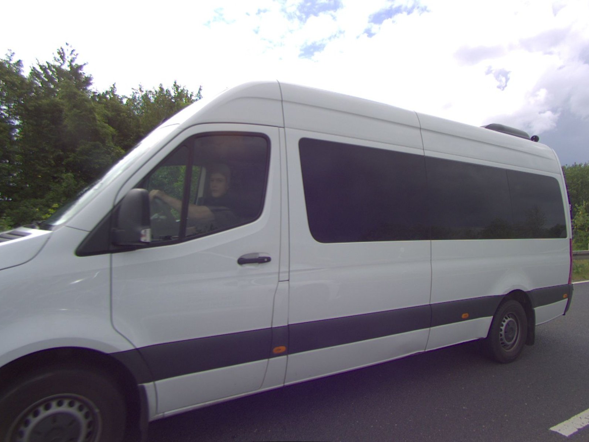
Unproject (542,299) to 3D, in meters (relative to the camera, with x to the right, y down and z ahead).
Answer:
(3.05, 0.92, 4.46)

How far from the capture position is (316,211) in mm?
2511

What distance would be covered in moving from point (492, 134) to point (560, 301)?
7.65ft

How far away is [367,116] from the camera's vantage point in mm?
3171

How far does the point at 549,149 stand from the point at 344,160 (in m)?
3.46

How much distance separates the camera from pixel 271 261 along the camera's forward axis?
255 centimetres

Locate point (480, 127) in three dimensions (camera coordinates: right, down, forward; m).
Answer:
(2.11, -1.02, 4.13)

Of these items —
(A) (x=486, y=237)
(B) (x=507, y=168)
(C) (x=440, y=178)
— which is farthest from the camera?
(B) (x=507, y=168)

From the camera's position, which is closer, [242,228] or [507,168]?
[242,228]

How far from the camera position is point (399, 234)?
10.4 ft

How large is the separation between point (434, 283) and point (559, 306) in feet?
8.33

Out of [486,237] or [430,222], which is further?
[486,237]

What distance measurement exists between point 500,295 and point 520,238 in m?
0.73

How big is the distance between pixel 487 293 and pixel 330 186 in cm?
226

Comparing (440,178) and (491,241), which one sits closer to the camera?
(440,178)

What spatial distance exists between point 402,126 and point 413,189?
59 centimetres

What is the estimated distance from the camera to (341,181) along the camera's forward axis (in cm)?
313

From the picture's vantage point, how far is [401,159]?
3339 millimetres

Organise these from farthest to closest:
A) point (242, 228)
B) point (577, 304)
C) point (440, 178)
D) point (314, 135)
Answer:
1. point (577, 304)
2. point (440, 178)
3. point (314, 135)
4. point (242, 228)

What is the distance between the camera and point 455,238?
3615 mm

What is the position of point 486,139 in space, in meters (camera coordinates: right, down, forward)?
(2.15, -0.88, 4.08)

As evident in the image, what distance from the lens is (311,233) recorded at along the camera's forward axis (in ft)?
8.36

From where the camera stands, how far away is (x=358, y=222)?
2.94 meters
